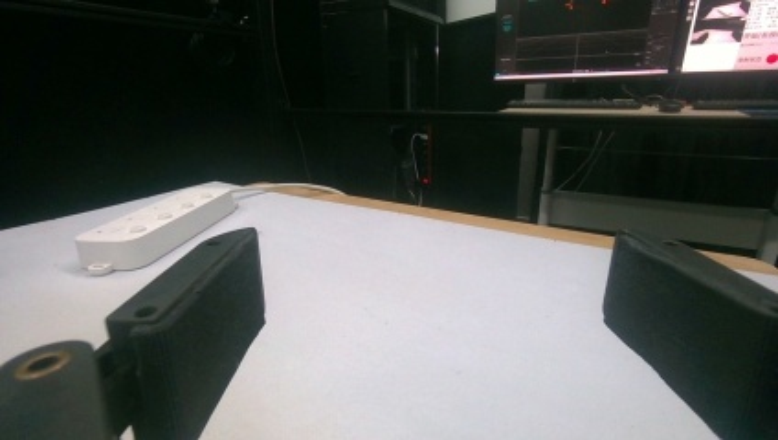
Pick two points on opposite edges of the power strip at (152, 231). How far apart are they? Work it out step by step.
Real size ≈ 20.1 cm
Opposite edges: (81, 264), (233, 195)
Size in the image = √((233 − 81)² + (264 − 195)²) = 167 px
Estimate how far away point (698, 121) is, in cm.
93.4
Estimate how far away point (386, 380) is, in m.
0.233
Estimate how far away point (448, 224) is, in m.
0.503
